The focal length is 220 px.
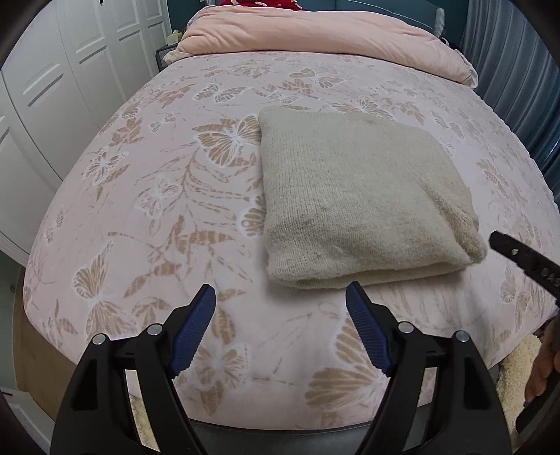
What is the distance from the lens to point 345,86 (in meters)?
0.460

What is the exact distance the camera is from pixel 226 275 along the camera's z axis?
20.6cm

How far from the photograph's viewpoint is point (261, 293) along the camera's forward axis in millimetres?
197

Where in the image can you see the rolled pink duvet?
(315, 32)

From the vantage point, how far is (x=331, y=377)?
15.8 cm

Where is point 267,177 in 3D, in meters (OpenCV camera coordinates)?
(-0.012, -0.048, 0.205)

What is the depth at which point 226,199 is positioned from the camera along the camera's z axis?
25.6 centimetres

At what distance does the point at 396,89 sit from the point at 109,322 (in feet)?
2.718

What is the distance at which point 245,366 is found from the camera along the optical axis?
0.534 feet

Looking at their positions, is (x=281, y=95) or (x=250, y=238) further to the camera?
(x=281, y=95)

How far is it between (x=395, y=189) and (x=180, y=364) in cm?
20.7

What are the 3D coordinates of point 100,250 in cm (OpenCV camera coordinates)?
(-23.7, 3.0, 21.2)

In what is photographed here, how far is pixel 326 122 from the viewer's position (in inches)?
9.93

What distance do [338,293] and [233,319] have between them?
10.3 centimetres

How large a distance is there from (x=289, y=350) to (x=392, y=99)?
23.36 inches

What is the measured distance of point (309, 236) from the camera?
16.2 cm

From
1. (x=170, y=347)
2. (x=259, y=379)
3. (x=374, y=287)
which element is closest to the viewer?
(x=170, y=347)

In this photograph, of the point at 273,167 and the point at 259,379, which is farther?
the point at 273,167
